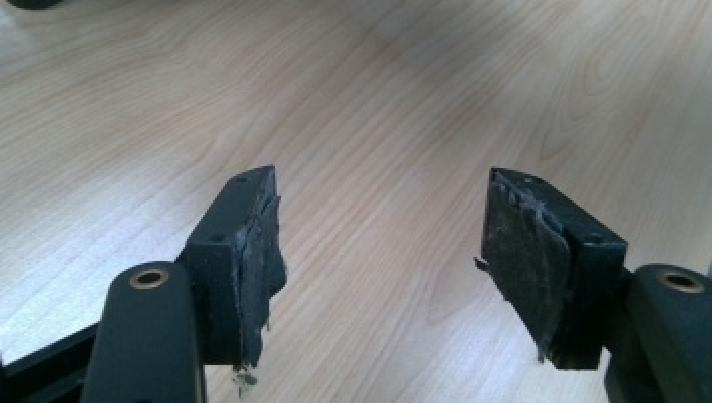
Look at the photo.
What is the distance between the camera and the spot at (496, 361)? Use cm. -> Roughly 20.8 cm.
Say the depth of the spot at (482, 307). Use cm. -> I'd estimate 21.5 cm.
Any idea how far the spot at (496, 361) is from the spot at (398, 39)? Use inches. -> About 7.2 in, straight-line.
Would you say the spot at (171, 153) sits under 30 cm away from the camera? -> Yep
